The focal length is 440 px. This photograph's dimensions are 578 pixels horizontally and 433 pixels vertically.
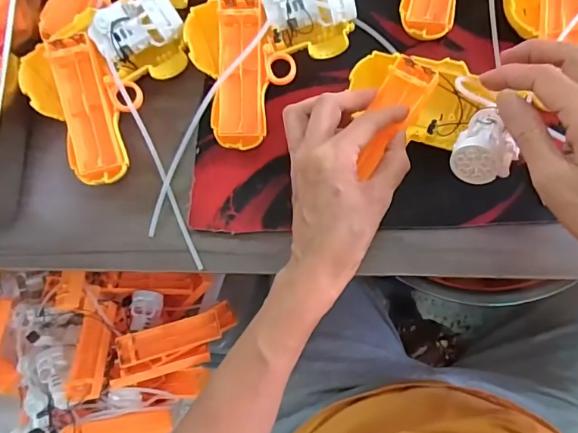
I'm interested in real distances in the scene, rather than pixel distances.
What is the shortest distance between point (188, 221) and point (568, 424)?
41.6 centimetres

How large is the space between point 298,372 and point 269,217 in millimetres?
188

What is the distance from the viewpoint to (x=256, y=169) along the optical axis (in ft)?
1.212

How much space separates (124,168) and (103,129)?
0.119ft

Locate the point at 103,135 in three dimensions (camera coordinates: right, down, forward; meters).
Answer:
(-0.144, -0.063, 0.379)

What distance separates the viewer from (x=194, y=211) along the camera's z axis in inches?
14.62

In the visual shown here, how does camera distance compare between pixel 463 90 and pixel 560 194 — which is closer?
pixel 560 194

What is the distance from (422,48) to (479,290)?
0.282 meters

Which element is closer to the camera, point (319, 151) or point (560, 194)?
point (560, 194)

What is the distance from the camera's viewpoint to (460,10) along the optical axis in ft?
1.222

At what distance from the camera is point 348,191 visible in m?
0.278

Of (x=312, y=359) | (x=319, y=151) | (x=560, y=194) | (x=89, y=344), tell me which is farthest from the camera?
(x=89, y=344)

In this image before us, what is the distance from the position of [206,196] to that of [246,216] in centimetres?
3.7

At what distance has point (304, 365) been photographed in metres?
0.461

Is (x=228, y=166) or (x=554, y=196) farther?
(x=228, y=166)

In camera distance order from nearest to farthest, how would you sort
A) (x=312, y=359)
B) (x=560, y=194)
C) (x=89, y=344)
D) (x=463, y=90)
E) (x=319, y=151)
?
1. (x=560, y=194)
2. (x=319, y=151)
3. (x=463, y=90)
4. (x=312, y=359)
5. (x=89, y=344)

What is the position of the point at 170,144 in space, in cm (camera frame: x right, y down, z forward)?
(-9.7, -6.0, 39.3)

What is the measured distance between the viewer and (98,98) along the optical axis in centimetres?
38.2

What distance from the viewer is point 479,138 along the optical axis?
0.286 metres

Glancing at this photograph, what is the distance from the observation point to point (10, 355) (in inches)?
23.07

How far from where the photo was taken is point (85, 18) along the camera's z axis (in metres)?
0.391

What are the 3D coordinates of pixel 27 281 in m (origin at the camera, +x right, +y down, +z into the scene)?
(-0.335, 0.086, 0.628)

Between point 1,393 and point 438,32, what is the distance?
2.071 feet
